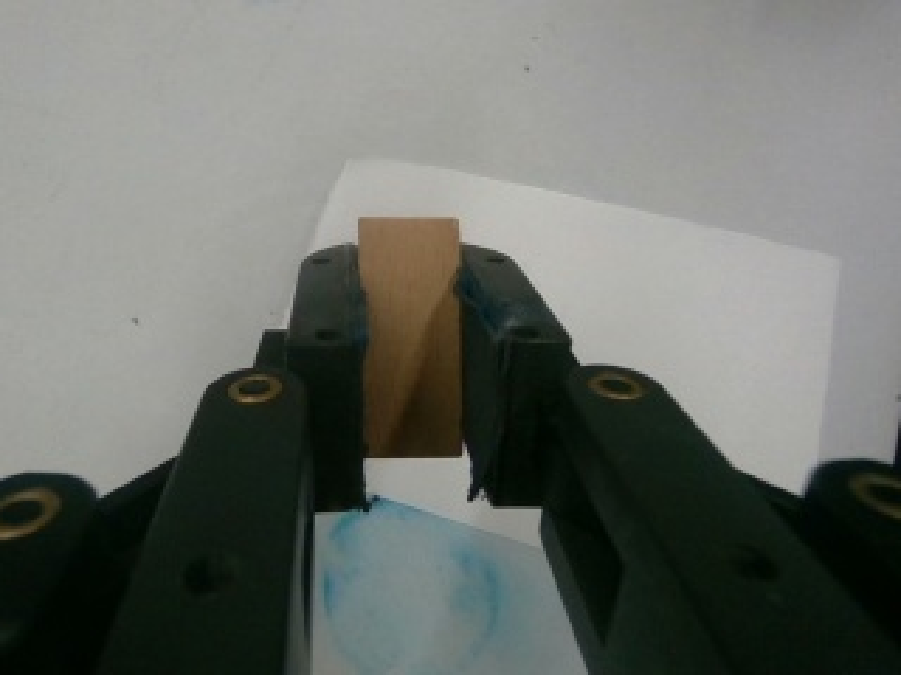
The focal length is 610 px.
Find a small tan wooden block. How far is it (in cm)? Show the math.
Location: (406, 246)
Edges: (407, 219), (413, 456)
Size in pixels = sqrt((413 - 407)^2 + (456 - 219)^2) = 237 px
Physical size ≈ 3.9 cm
Depth = focal length * physical size / size in pixels = 610 * 3.9 / 237 = 10.0 cm
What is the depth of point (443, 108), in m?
0.202
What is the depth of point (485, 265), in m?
0.099
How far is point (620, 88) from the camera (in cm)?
19.7
